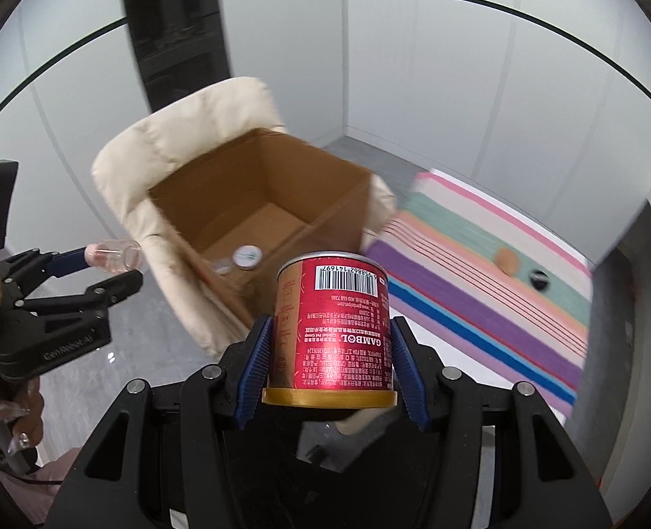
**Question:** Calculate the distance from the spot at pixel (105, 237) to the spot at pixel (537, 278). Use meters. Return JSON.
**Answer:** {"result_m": 1.427}

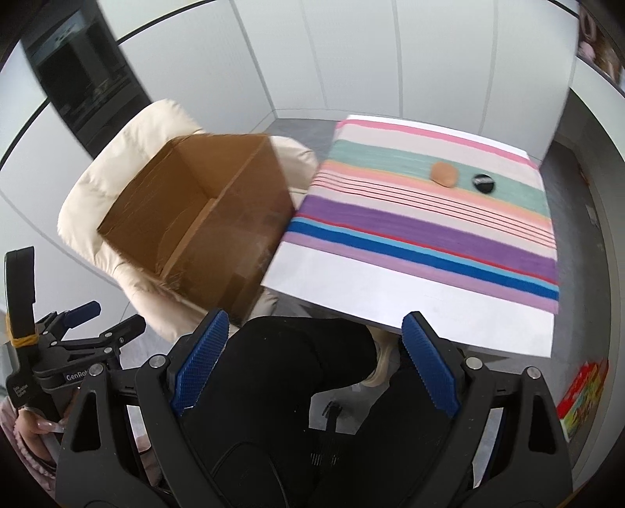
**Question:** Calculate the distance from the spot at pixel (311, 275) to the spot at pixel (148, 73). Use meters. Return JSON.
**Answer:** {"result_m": 1.130}

